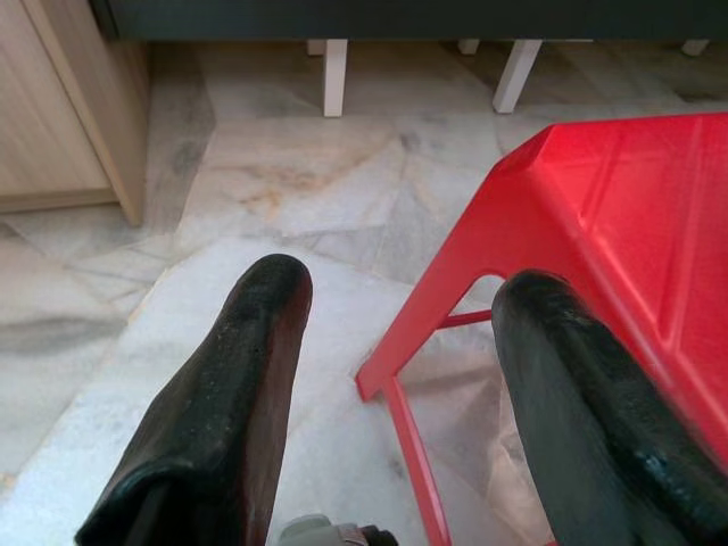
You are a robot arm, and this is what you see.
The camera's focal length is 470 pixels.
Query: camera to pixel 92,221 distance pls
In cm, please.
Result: 74.5 cm.
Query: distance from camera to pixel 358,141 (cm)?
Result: 93.7 cm.
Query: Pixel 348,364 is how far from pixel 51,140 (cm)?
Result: 48.8 cm.
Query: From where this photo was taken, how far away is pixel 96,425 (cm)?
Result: 57.1 cm.
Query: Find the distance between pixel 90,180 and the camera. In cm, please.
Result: 65.2 cm.
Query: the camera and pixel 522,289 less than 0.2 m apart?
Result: Yep.
